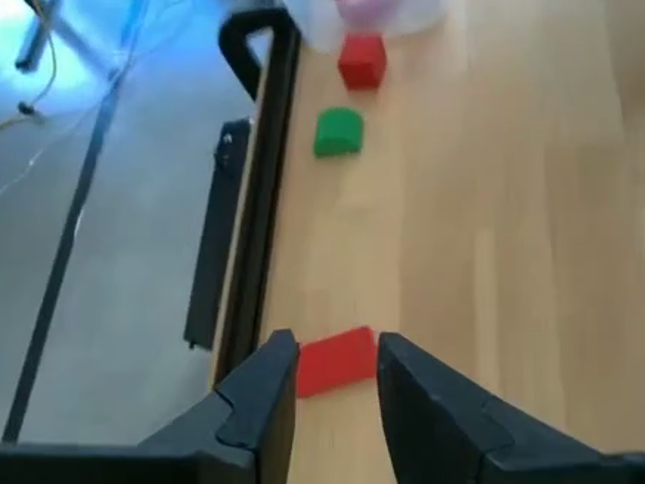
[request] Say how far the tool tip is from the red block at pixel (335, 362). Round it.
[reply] 20 centimeters
